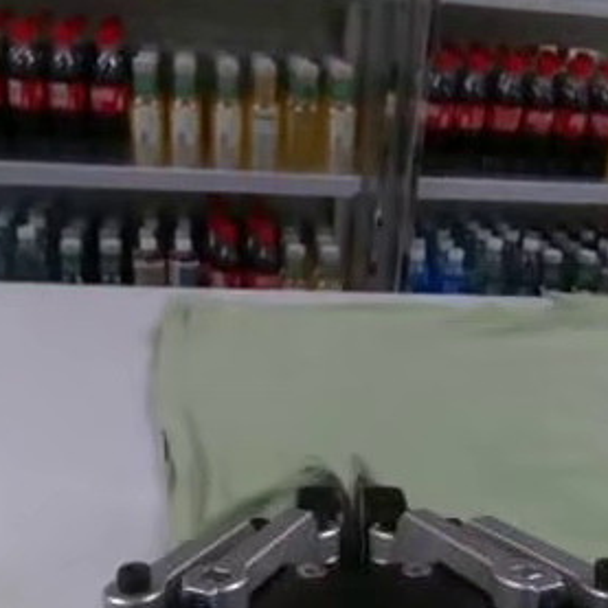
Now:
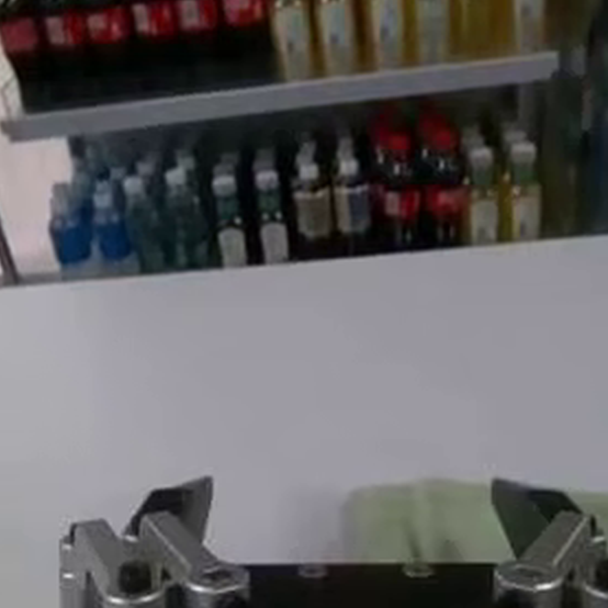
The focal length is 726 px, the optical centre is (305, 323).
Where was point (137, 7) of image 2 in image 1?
[12, 82]
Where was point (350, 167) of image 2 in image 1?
[185, 245]
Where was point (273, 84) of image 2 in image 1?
[125, 166]
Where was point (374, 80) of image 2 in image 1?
[212, 175]
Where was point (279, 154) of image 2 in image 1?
[125, 226]
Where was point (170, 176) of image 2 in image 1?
[20, 231]
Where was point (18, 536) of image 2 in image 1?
out of view
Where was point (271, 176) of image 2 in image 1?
[114, 243]
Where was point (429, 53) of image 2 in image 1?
[259, 162]
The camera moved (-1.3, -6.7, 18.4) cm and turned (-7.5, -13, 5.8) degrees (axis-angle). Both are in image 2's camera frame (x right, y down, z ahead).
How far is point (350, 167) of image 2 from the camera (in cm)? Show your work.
In image 1: (185, 245)
Lens distortion: small
Without the rotation = (185, 245) rotated by (7.5, 13, -5.8) degrees = (338, 153)
Disparity in y = 153 − 167 = -14 px
Pixels from centre = 153 − 323 = -170 px
Depth = (focal length × move down − pixels from centre × move ahead) / disparity = (726 × (-6.7) − (-170) × 18.4) / (-14) = (-4864.2 − (-3128)) / (-14) = -1736.2 / (-14) = 124.0 cm
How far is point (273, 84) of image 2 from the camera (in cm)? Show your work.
In image 1: (125, 166)
Lens distortion: small
Without the rotation = (125, 166) rotated by (7.5, 13, -5.8) degrees = (270, 81)
Disparity in x = 270 − 273 = -3 px, too small to triangulate
Estimated depth ≈ 114.1 cm
